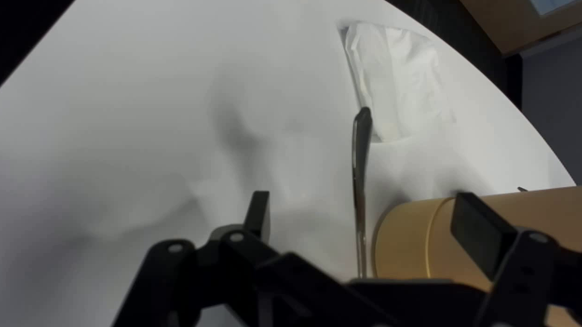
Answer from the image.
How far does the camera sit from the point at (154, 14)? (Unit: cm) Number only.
19.3

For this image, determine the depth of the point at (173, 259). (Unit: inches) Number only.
4.0

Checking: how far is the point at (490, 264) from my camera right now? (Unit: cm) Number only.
12.9

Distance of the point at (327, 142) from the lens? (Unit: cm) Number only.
25.4

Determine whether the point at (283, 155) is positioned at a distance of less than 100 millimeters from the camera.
no

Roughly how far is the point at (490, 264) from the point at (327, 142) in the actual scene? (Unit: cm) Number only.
14.5

